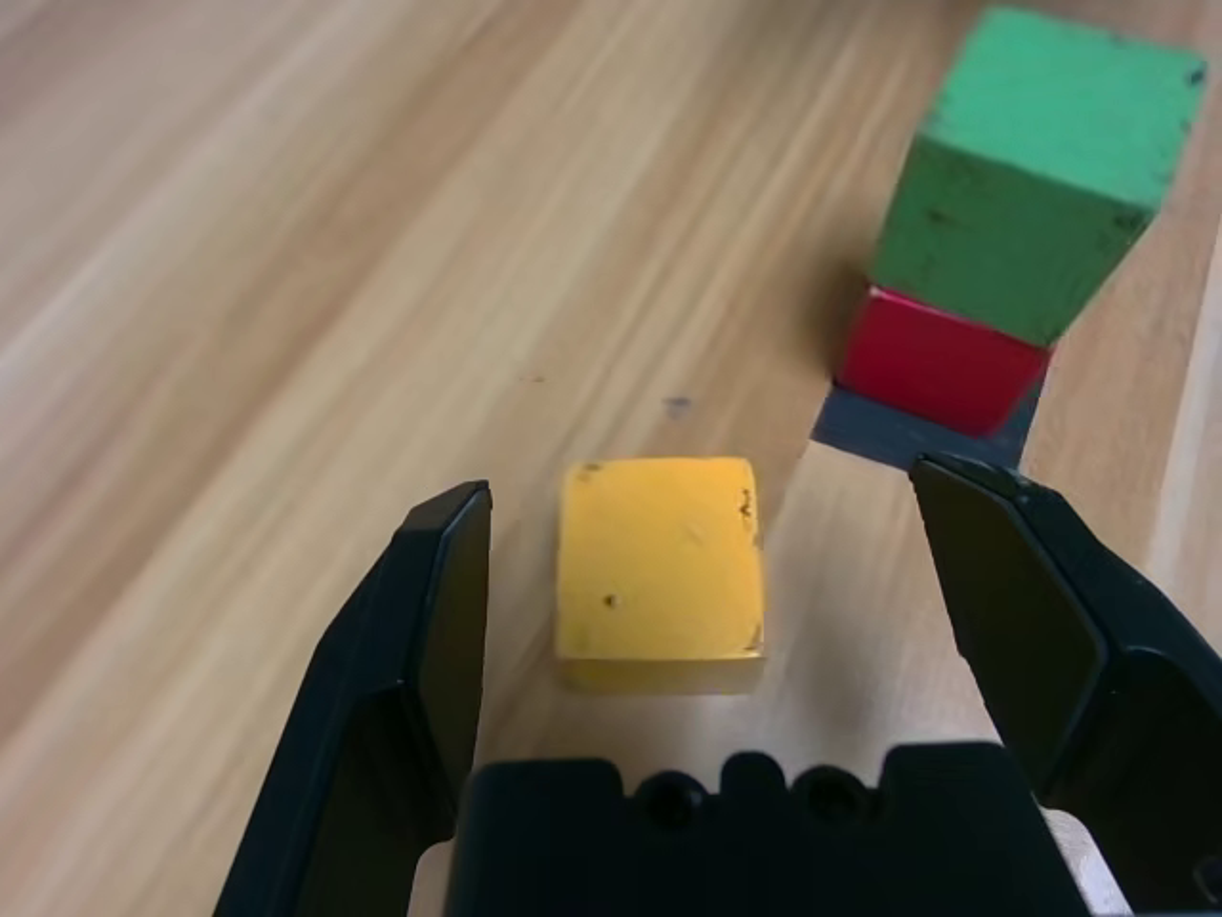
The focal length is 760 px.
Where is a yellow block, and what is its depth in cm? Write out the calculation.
Pixel: (661, 597)
Edges: (556, 575), (762, 575)
Apparent span = 762 - 556 = 206 px
Real span ≈ 3.8 cm
Distance = focal length * real span / apparent span = 760 * 3.8 / 206 = 14.0 cm
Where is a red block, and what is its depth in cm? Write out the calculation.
Pixel: (944, 362)
Edges: (850, 333), (1020, 397)
Apparent span = sqrt((1020 - 850)^2 + (397 - 333)^2) = 182 px
Real span ≈ 4.0 cm
Distance = focal length * real span / apparent span = 760 * 4.0 / 182 = 16.7 cm
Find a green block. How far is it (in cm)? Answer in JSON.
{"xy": [1032, 174], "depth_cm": 12.7}
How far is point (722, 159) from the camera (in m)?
0.231
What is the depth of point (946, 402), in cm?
18.1
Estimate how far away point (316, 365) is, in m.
0.205
